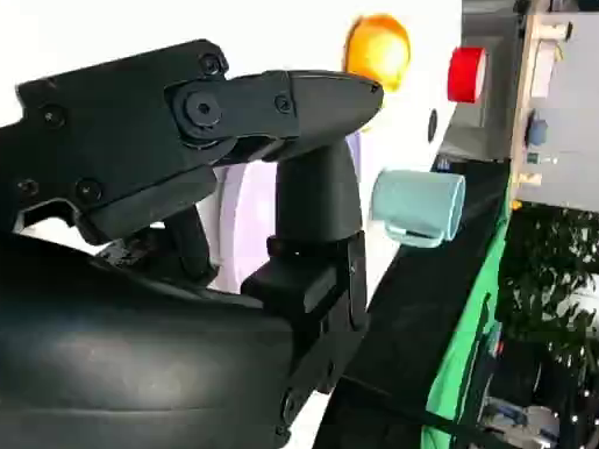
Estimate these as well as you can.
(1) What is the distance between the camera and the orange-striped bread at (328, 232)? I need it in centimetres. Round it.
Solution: There isn't an orange-striped bread in this view.
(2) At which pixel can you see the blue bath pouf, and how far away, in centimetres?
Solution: The camera can't see the blue bath pouf from here.
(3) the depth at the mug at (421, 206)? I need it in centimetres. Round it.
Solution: 52 cm
